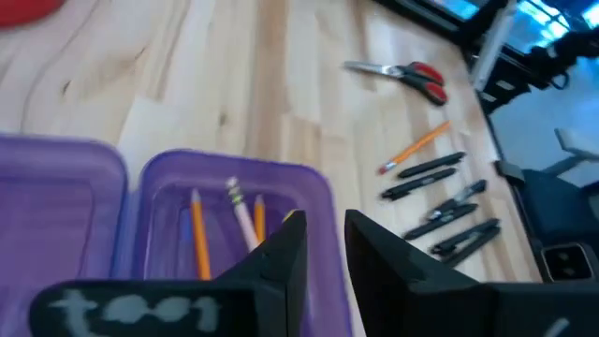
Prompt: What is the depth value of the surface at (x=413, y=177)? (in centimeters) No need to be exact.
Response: 36 centimeters.

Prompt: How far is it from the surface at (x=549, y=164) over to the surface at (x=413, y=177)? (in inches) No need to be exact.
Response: 54 inches.

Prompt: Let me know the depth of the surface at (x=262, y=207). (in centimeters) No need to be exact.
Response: 25 centimeters.

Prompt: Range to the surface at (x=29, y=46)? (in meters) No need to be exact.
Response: 0.23 meters.

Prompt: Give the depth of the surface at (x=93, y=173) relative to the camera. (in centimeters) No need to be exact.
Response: 19 centimeters.

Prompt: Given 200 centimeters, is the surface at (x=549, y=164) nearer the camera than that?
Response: Yes.

